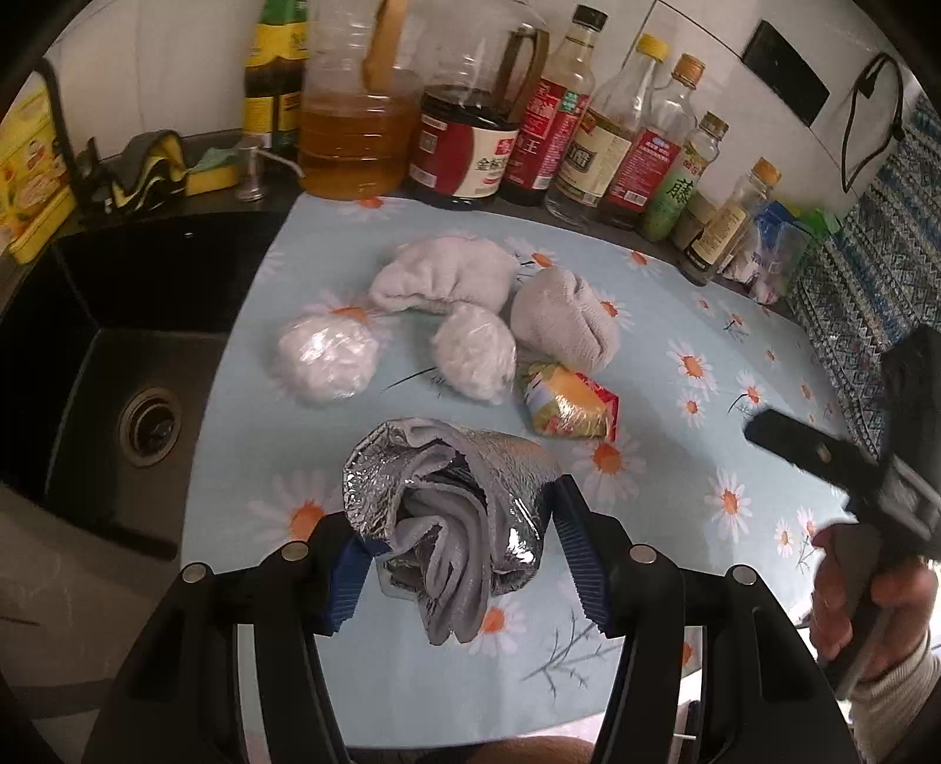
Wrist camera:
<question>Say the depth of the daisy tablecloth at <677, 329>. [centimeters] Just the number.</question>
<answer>32.6</answer>
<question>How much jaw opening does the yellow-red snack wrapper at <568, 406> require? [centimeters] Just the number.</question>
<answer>4.1</answer>
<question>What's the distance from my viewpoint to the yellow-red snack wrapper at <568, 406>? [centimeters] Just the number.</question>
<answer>21.5</answer>
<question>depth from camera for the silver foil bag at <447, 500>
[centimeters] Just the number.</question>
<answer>8.5</answer>
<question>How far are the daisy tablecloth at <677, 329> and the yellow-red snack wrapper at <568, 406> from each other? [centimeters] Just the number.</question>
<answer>20.1</answer>
